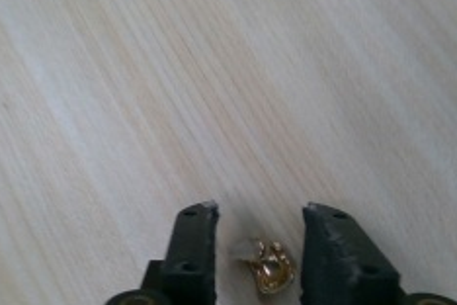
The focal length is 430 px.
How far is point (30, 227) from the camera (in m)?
0.125
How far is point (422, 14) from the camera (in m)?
0.114
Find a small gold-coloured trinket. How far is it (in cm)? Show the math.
Pixel: (270, 266)
Endpoints: (250, 241), (284, 286)
Size in pixels = √((284 − 250)² + (286 − 241)²) = 56 px
True size ≈ 1.5 cm
Distance = focal length × true size / size in pixels = 430 × 1.5 / 56 = 11.5 cm
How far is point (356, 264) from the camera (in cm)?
7.0
